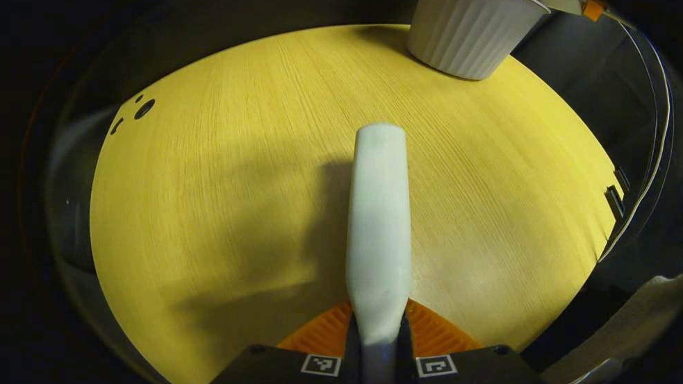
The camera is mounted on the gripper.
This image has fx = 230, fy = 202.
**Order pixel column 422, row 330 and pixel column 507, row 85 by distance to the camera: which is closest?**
pixel column 422, row 330

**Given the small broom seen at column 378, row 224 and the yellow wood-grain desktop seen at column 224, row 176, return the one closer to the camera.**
small broom

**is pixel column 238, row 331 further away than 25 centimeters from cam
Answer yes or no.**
no

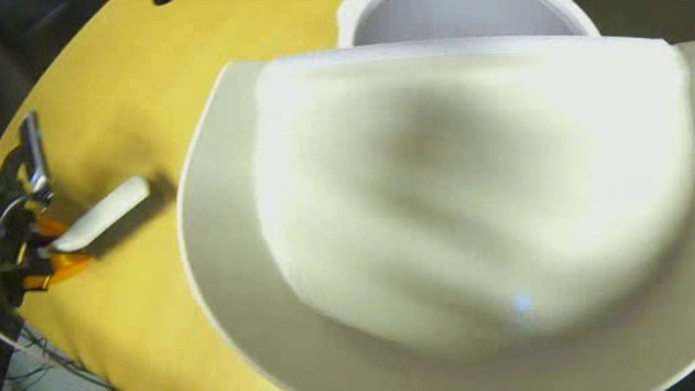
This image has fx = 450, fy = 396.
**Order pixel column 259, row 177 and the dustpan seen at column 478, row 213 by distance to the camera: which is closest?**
dustpan seen at column 478, row 213

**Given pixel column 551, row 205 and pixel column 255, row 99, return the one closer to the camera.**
pixel column 551, row 205

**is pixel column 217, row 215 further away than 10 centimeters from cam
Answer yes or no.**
yes

